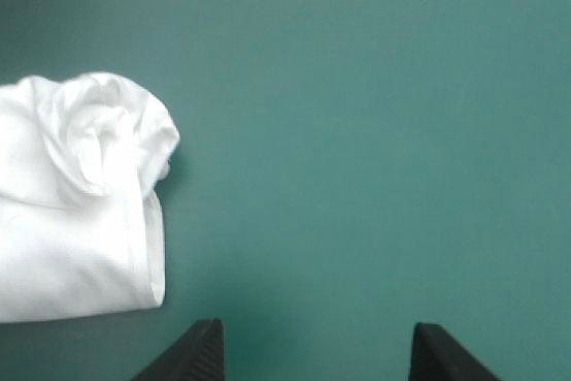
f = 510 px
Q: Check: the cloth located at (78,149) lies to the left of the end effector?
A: yes
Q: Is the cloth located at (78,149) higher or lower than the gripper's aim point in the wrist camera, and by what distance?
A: The vertical component of the cloth located at (78,149)'s offset from the gripper axis, in the wrist image, is 20 mm up.
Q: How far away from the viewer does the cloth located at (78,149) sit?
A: The cloth located at (78,149) has a depth from the camera of 244 mm.
